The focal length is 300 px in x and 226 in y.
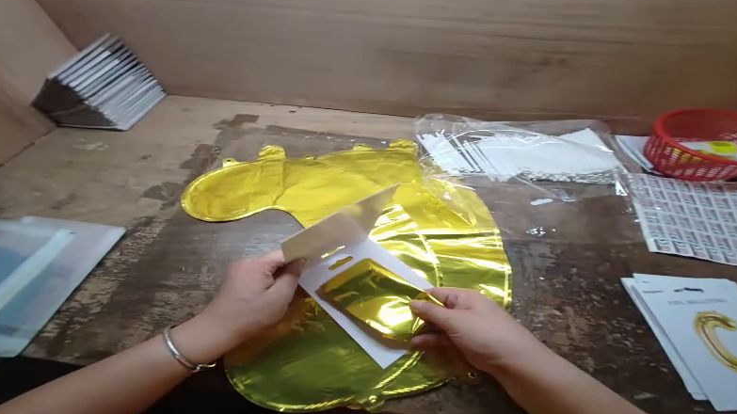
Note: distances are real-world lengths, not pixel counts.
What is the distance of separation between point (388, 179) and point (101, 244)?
0.390 metres

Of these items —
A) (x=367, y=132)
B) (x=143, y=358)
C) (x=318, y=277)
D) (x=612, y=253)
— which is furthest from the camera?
(x=367, y=132)

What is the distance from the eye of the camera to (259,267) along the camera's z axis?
0.833ft

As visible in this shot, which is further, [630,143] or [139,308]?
[630,143]

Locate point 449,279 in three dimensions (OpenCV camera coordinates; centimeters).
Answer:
(9.2, 11.2, 33.8)

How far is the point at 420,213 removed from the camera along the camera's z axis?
1.496 feet

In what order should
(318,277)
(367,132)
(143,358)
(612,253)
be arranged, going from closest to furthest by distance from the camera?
(143,358)
(318,277)
(612,253)
(367,132)

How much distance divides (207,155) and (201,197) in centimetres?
11.7

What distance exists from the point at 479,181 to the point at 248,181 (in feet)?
1.124

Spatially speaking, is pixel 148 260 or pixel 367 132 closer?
pixel 148 260

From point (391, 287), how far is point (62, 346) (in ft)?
1.125

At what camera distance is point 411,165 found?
0.477m

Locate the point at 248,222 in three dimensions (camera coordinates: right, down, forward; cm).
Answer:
(-16.0, 2.8, 38.8)

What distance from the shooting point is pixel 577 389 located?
192mm

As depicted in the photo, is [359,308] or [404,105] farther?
[404,105]

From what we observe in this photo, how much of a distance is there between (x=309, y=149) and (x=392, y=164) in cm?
14.2

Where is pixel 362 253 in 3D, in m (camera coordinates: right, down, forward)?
(-0.008, 0.076, 0.355)

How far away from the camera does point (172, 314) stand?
0.293 m

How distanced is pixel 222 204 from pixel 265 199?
59mm

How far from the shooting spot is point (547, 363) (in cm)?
20.4

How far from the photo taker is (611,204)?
44.2 centimetres

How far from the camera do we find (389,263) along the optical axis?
34.6 cm

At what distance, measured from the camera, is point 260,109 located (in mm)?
579
